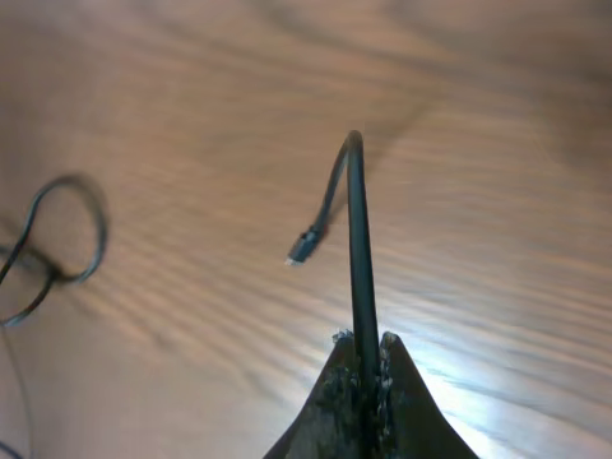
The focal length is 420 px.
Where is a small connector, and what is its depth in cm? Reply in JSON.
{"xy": [306, 244], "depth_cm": 24.5}
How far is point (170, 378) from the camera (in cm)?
29.2
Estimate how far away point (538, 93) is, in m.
0.196
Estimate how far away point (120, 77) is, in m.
0.304
